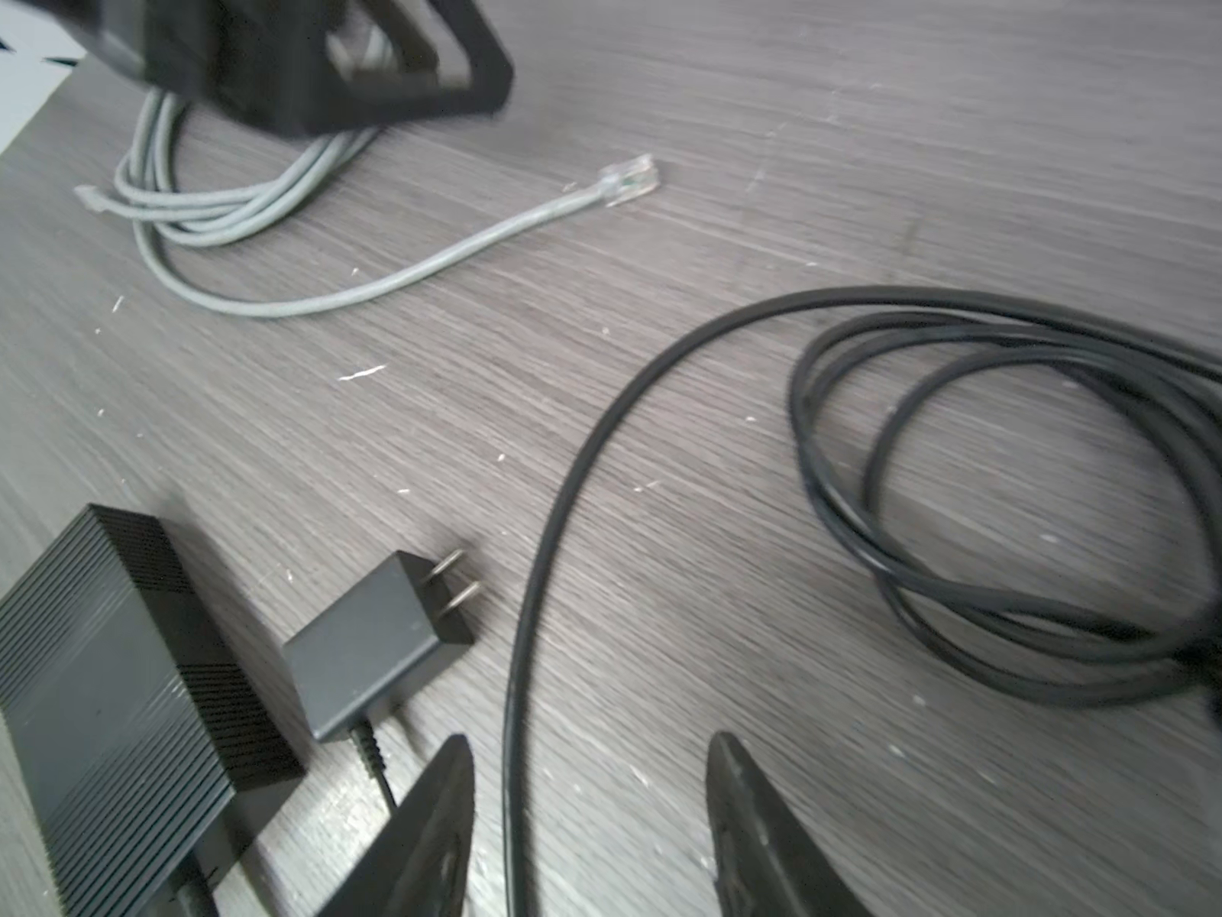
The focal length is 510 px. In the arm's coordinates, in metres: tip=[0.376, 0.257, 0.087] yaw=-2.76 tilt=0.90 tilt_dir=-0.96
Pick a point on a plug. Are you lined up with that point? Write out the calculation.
Plug: at (389, 635)
Spot straight below the gripper: (650, 729)
Error right in the image ~ -0.077 m
Error up in the image ~ 0.026 m
Image right, in the arm's axes = (cos(yaw), sin(yaw)) = (cos(-2.76), sin(-2.76)) = (-0.928, -0.372)
Image up, in the arm's axes = (-sin(yaw), cos(yaw)) = (0.372, -0.928)
Move = error right * image right + error up * image up = -0.077 * (-0.928, -0.372) + 0.026 * (0.372, -0.928) = (0.081, 0.005) m
New position = tip + move = (0.376, 0.257) + (0.081, 0.005) = (0.457, 0.262) m
Distance to move = sqrt(0.081**2 + 0.005**2) = 0.081 m
Lined up (within 0.02 m)? 0.081 >= 0.02, so no
